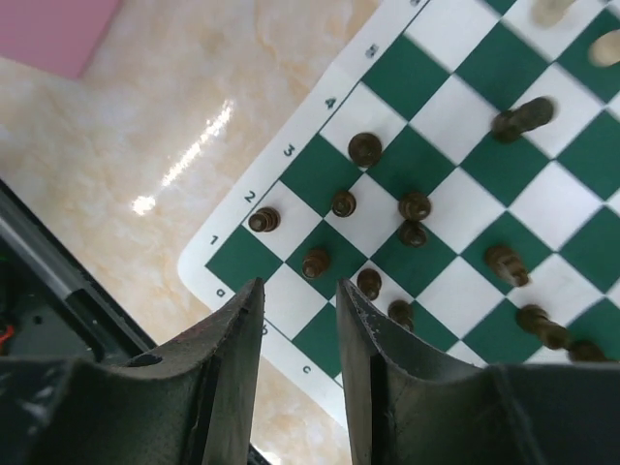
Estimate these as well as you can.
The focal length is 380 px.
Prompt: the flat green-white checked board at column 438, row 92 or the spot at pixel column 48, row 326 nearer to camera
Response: flat green-white checked board at column 438, row 92

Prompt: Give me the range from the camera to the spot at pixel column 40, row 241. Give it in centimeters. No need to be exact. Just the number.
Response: 27

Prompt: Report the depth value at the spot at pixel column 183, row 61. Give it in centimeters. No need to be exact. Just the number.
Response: 23

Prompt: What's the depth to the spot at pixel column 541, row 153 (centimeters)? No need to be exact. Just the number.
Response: 21

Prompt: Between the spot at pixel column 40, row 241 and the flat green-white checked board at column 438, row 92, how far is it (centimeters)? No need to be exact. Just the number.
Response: 29

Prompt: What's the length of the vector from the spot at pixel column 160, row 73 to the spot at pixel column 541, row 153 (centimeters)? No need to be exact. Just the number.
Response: 23

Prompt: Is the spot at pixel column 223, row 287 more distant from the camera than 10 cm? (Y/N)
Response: Y

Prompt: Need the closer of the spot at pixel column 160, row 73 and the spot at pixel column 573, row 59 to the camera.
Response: spot at pixel column 573, row 59

